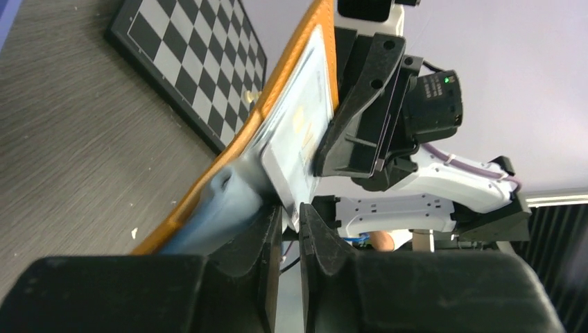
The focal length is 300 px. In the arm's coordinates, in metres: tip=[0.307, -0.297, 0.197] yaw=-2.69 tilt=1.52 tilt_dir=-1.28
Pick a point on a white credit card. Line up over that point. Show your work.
White credit card: at (303, 110)
Going straight down, the gripper lands at: (29, 238)
Error right in the image ≈ -0.035 m, after correcting for the viewing angle (in raw pixels, the point is right of the landing spot)
Error up in the image ≈ 0.027 m
Image right, in the arm's axes = (cos(yaw), sin(yaw)) = (cos(-2.69), sin(-2.69)) = (-0.900, -0.436)
Image up, in the arm's axes = (-sin(yaw), cos(yaw)) = (0.436, -0.900)
Move = error right · image right + error up · image up = -0.035 · (-0.900, -0.436) + 0.027 · (0.436, -0.900) = (0.043, -0.009) m
Target = tip + move = (0.307, -0.297) + (0.043, -0.009) = (0.350, -0.306) m
Distance to move = √(0.043² + (-0.009)²) = 0.044 m
Lined up already (within 0.02 m)? 0.044 ≥ 0.02, so no
